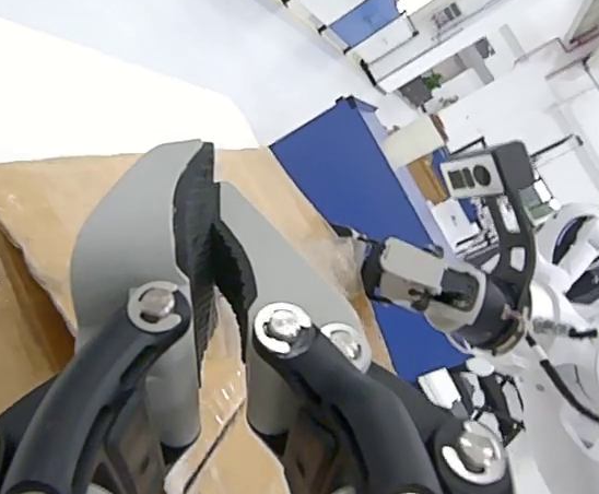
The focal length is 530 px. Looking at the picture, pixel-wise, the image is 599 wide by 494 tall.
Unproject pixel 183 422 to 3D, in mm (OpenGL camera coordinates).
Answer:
(-21, -32, -96)

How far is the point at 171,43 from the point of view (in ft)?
8.153

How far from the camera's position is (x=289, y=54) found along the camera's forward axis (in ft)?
15.104

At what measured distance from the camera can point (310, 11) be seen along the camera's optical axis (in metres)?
5.445

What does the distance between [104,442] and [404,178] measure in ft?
3.798

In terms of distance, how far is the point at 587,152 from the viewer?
6.612 metres

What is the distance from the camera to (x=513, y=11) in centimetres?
592.2

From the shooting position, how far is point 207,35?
3009 millimetres

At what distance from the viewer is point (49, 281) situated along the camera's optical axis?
15.1 cm

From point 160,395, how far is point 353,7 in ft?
20.528

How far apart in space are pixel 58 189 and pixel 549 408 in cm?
41.9

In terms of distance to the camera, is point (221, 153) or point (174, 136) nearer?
point (221, 153)

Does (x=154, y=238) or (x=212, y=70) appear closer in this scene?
(x=154, y=238)

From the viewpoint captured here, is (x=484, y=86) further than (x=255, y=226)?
Yes

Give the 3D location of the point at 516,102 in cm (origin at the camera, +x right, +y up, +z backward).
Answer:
(267.5, 179.6, -672.1)

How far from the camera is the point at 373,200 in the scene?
113.5cm

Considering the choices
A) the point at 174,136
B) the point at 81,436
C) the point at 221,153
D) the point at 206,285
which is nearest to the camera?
the point at 81,436

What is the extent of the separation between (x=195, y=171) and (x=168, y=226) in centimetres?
2.0

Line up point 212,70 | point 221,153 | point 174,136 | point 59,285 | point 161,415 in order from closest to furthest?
point 161,415
point 59,285
point 221,153
point 174,136
point 212,70

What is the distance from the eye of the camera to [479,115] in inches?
268.00

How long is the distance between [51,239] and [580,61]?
7.628 metres

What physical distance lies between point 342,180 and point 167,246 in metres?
1.072

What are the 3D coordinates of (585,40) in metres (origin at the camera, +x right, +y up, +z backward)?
(3.480, 2.508, -6.582)
